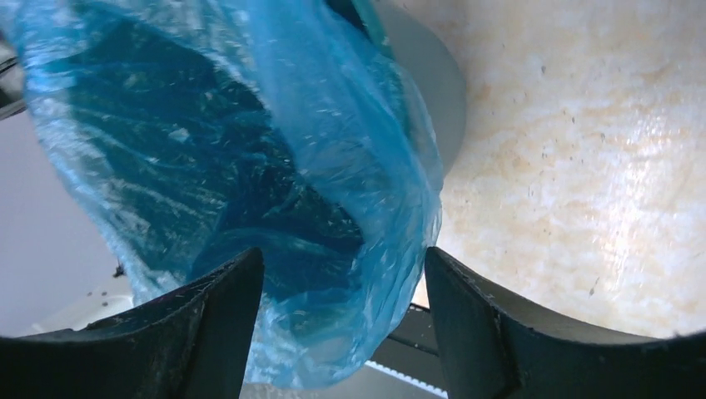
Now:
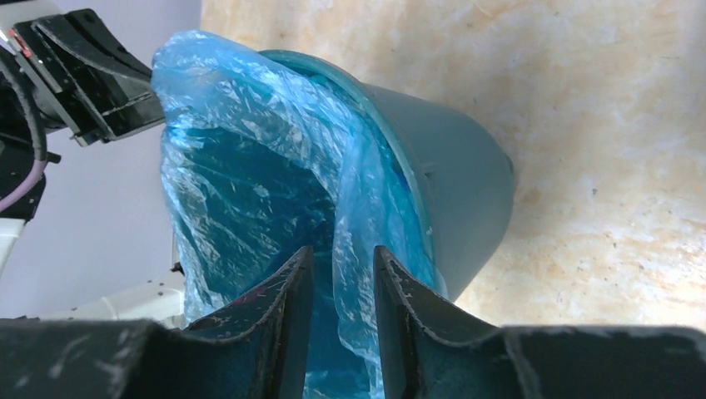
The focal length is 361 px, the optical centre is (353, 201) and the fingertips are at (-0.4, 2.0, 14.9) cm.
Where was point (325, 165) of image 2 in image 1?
[229, 38]
